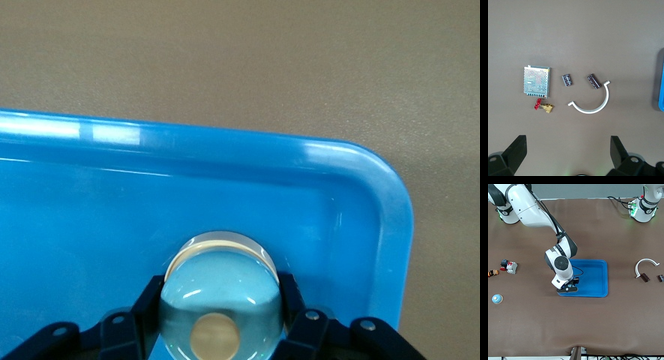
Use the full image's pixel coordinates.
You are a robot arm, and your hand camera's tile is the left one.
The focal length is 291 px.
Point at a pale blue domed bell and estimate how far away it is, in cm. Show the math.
Position in the image: (221, 296)
Edges: (160, 295), (280, 295)
Size in pixels = 280 - 160 = 120 px
True size ≈ 5.3 cm
Distance from the camera = focal length * true size / size in pixels = 291 * 5.3 / 120 = 12.9 cm
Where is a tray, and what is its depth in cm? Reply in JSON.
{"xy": [226, 188], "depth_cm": 15.0}
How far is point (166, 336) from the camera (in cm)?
12.4
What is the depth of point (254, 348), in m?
0.121
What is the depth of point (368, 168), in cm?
11.7
